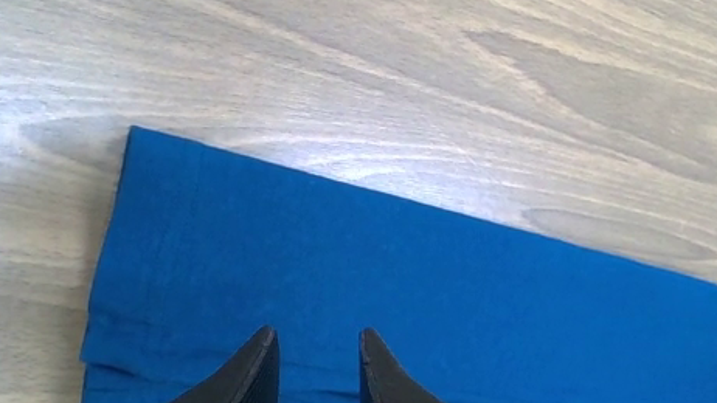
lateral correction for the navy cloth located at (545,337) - right
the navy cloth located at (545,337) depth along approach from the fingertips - 8 cm
